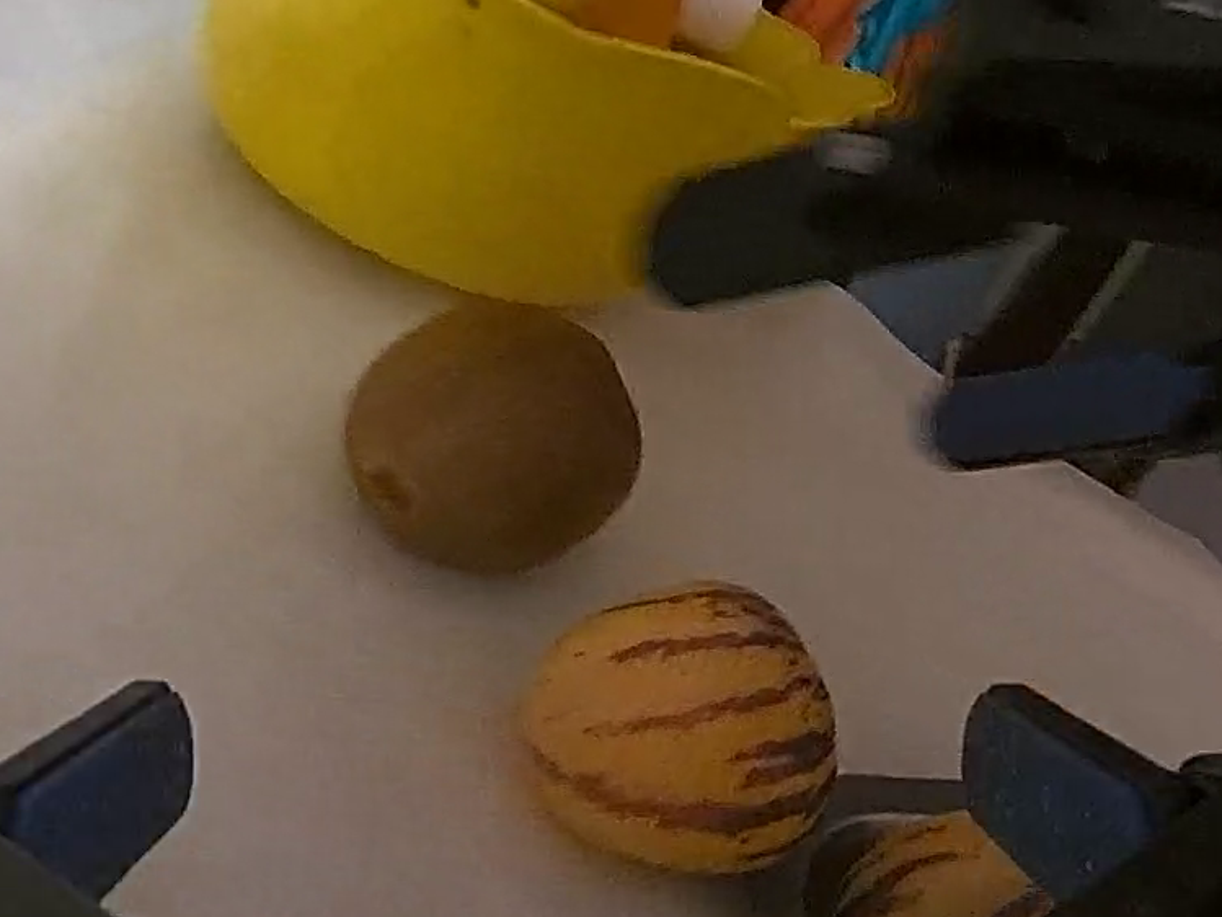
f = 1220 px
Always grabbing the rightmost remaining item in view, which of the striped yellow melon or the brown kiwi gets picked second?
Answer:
the brown kiwi
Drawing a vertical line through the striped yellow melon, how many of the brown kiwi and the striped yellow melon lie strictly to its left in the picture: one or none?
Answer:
one
